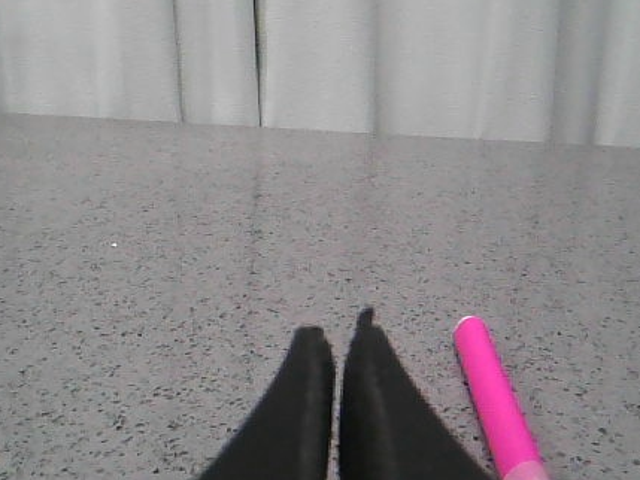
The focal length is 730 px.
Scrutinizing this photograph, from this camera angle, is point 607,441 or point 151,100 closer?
point 607,441

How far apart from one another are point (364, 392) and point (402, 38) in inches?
23.99

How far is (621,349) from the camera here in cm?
33.7

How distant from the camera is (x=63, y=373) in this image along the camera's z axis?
30.7 cm

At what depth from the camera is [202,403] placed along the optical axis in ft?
0.956

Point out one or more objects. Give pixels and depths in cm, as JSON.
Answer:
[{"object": "pen", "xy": [500, 416], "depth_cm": 26.9}]

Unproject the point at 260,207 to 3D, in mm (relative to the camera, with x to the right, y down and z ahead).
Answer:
(-39, -21, 483)

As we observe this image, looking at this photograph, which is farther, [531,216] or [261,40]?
[261,40]

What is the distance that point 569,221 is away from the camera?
48.1 centimetres

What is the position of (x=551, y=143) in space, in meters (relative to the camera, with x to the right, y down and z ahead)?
(0.209, -0.087, 0.656)

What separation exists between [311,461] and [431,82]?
2.043 feet

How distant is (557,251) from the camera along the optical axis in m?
0.437

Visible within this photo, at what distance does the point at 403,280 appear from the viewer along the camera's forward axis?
1.288 ft

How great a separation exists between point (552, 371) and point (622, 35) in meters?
0.413

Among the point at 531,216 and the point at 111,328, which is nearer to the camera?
the point at 111,328

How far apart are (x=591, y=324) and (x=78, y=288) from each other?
0.825ft

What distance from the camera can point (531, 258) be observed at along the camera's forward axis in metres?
0.424

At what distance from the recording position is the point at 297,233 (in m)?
0.447
